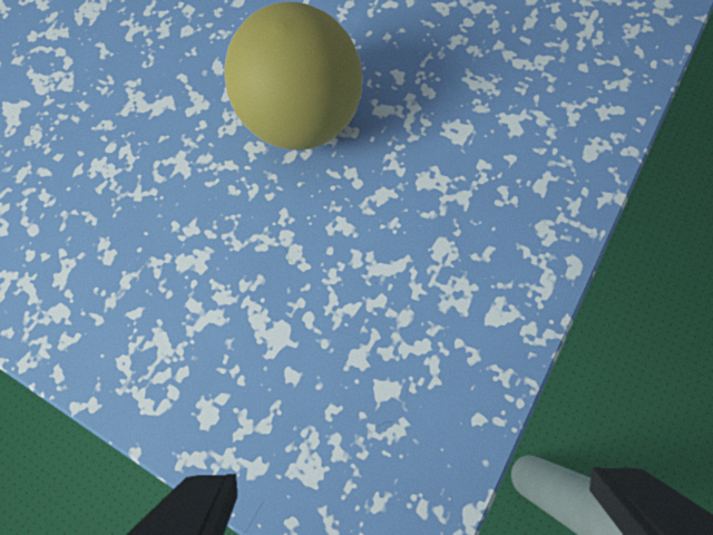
Need the farther of the ball at [293, 76] and pixel [486, 175] from the camera.

Pixel [486, 175].

Find the distance between pixel [106, 496] and the camera. Answer in mm. Roughly is fine.

1064 mm.

At what distance from the camera does pixel [75, 518] appear? Answer in mm. Roughly is fine.

1055 mm.

What depth would a depth sensor at the camera report for pixel [514, 195]? Answer in mm. Roughly is fine.

210 mm.

Tell me by how much pixel [700, 247] is farther from the camera than pixel [274, 488]. Answer in mm. Roughly is fine.

960 mm.

From pixel [514, 195], how far is the ball at [293, 76]? Answer in mm. Roughly is fine.

112 mm.

